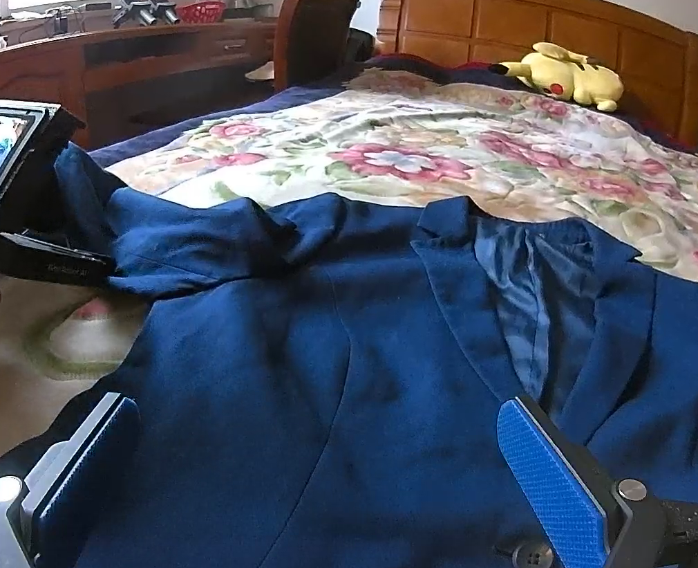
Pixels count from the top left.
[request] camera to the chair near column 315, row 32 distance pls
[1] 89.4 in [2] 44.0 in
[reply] 2
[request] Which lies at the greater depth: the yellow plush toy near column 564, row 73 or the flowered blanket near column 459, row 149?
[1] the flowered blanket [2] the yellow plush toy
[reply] 2
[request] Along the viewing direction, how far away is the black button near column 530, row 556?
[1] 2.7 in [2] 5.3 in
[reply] 2
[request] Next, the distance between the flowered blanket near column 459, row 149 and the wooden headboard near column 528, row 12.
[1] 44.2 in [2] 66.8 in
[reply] 1
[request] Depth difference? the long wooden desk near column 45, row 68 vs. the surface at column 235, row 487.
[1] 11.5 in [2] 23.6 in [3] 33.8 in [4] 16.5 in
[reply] 2
